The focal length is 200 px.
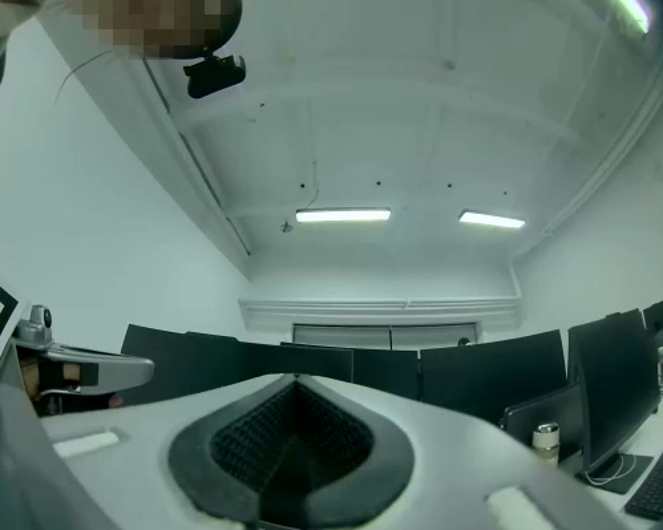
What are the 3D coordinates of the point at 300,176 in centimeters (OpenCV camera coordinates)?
(-39.1, -122.4, 261.7)

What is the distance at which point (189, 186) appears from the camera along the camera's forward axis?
6.893 feet

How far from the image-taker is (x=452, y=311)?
10.498 feet

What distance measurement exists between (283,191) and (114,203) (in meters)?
2.17

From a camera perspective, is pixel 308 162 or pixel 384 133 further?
pixel 308 162

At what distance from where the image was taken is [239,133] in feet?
6.70

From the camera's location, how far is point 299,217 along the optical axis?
97.78 inches

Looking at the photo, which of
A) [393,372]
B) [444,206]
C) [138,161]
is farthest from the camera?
[444,206]

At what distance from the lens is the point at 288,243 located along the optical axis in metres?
3.74

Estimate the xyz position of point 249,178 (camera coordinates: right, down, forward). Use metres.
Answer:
(-1.142, -1.260, 2.606)

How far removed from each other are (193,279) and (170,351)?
6.468 feet

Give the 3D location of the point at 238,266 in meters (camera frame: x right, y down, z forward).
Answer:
(-1.686, 0.013, 3.401)

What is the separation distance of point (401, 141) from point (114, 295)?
10.359ft

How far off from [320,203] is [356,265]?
1240mm

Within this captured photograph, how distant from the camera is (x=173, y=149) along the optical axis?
5.666ft

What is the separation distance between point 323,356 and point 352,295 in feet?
10.05

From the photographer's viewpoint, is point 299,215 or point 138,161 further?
point 299,215

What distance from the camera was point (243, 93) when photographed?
5.018ft

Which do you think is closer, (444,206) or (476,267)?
(444,206)

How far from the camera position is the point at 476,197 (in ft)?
9.10

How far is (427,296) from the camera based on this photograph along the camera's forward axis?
325.9 centimetres

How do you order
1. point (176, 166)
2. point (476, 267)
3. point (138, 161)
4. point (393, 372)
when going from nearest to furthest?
point (393, 372) < point (138, 161) < point (176, 166) < point (476, 267)

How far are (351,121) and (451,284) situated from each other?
295.8 centimetres
